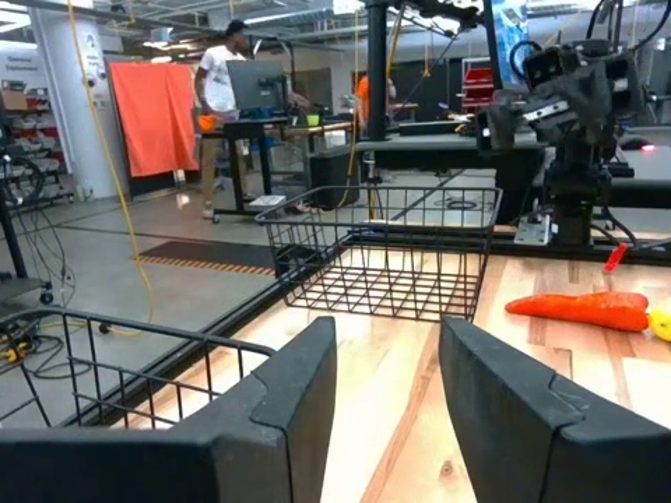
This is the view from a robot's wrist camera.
depth reading for the spot at 253,254 (m): 3.55
the spot at 13,85 range from camera (m): 5.49
range the spot at 175,45 to the spot at 140,288 (m): 4.11
camera depth of the spot at 140,288 (m): 3.05
farther one between the spot at 58,343 and the spot at 400,398: spot at 58,343
depth to the spot at 228,249 (m): 3.71
the spot at 175,45 depth value (m): 5.87
